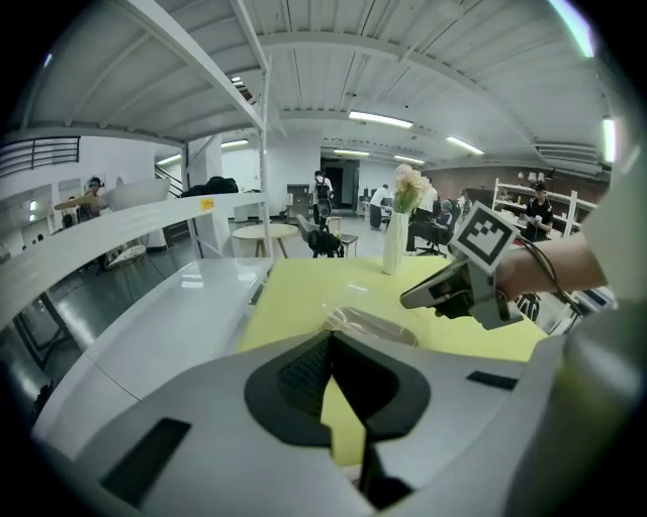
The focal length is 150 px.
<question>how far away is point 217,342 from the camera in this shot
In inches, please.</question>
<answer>14.7 in, roughly.</answer>
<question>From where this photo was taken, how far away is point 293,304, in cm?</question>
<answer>Looks like 38.3 cm.</answer>
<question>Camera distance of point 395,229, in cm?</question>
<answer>Estimated at 46.7 cm.</answer>
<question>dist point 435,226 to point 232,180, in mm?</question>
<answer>Roughly 2884 mm.</answer>
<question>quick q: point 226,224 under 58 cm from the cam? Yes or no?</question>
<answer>no</answer>
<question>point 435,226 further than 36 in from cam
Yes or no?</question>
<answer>yes</answer>
